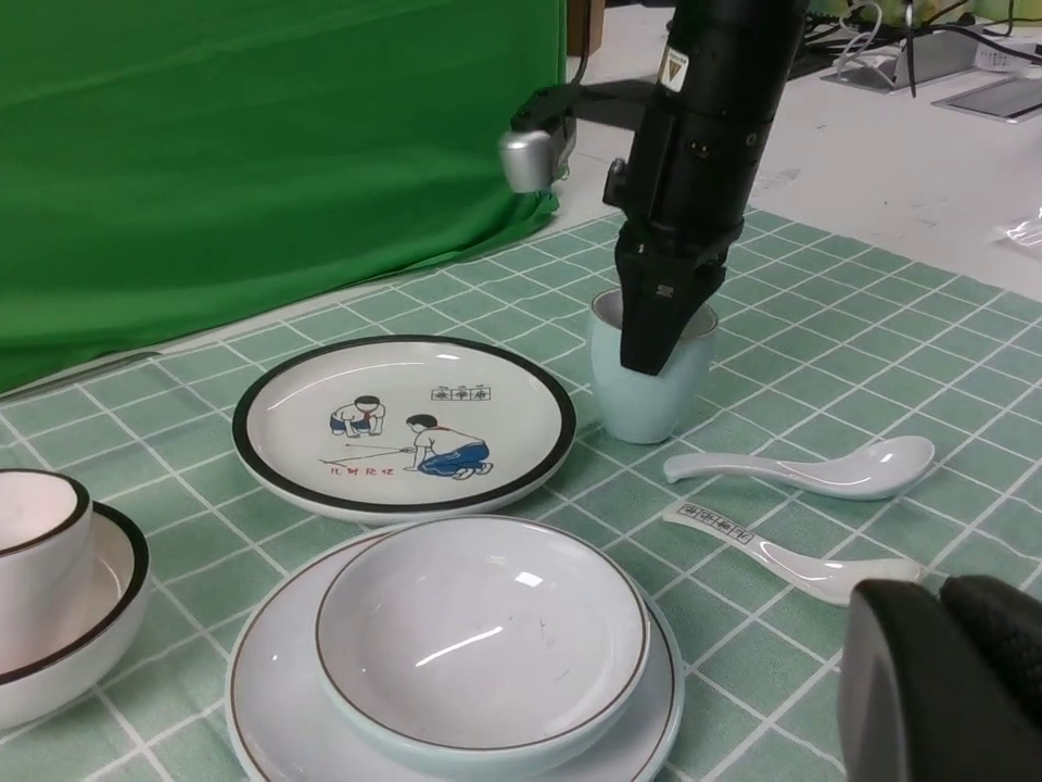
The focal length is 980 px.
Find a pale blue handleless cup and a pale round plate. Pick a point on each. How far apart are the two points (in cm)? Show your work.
Pale blue handleless cup: at (646, 400), depth ≈ 56.1 cm
Pale round plate: at (399, 427), depth ≈ 57.5 cm
Offset in the image plane ≈ 14.4 cm
Depth offset = 57.5 - 56.1 = 1.4 cm
Straight-line distance = √(offset in the image plane² + depth offset²) = √(14.4² + 1.4²) = 14.5 cm
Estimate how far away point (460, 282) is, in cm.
77.0
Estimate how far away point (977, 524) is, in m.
0.536
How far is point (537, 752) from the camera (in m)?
0.329
